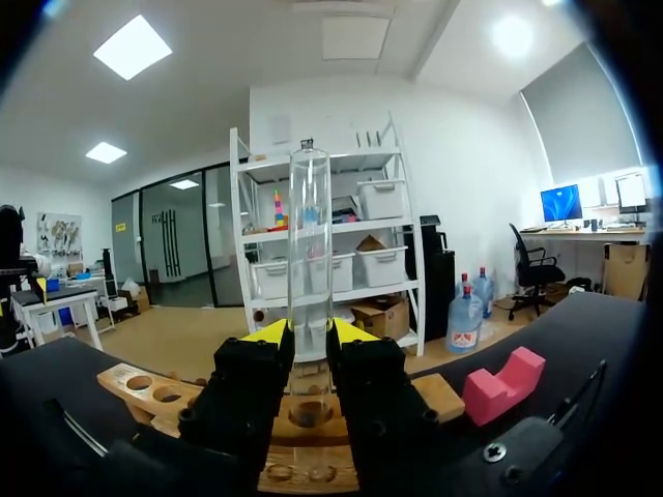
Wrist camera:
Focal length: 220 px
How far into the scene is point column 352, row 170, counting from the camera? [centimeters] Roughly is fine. 173 centimeters
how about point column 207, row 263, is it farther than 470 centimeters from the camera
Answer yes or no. No
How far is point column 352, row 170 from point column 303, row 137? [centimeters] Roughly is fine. 54 centimeters
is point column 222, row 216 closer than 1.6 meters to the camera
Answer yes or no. No
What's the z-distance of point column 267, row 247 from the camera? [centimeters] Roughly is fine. 179 centimeters
